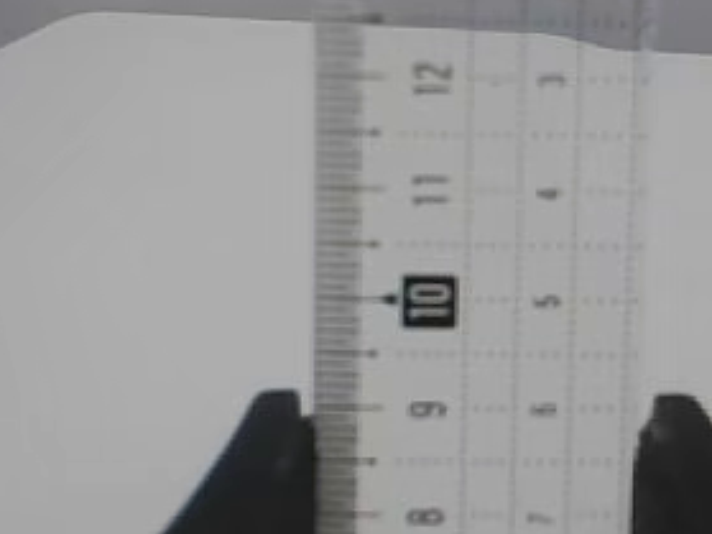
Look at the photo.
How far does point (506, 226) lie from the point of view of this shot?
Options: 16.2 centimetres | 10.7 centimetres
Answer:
10.7 centimetres
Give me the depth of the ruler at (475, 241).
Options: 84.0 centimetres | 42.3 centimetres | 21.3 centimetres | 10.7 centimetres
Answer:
10.7 centimetres
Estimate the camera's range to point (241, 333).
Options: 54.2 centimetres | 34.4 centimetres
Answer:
54.2 centimetres
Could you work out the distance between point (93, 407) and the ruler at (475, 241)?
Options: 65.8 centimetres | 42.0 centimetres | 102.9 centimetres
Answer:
42.0 centimetres
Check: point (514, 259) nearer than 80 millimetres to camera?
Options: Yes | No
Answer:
No
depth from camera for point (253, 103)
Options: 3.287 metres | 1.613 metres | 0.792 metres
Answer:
0.792 metres
